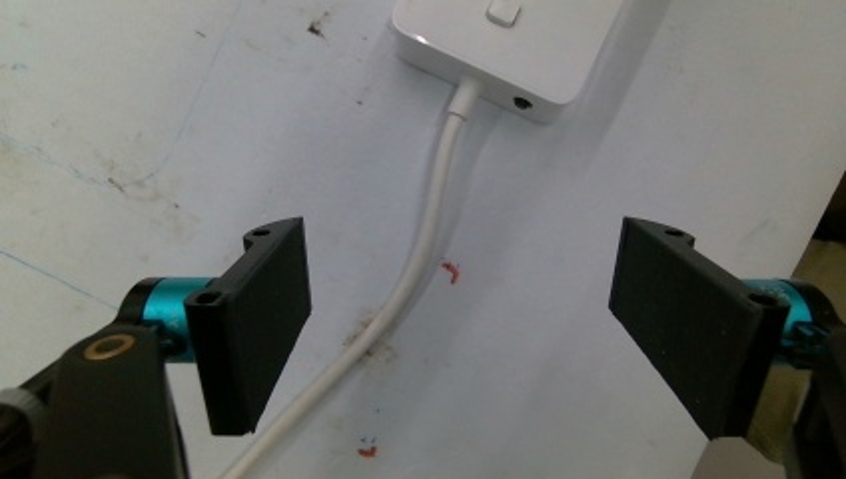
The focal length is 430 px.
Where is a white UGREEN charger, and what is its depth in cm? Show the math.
Location: (523, 44)
Endpoints: (408, 60), (593, 60)
Size in pixels = 593 - 408 = 185 px
Real size ~ 8.3 cm
Depth = focal length * real size / size in pixels = 430 * 8.3 / 185 = 19.3 cm
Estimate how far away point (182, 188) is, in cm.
21.7
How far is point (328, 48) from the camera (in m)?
0.214
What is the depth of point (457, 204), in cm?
21.1
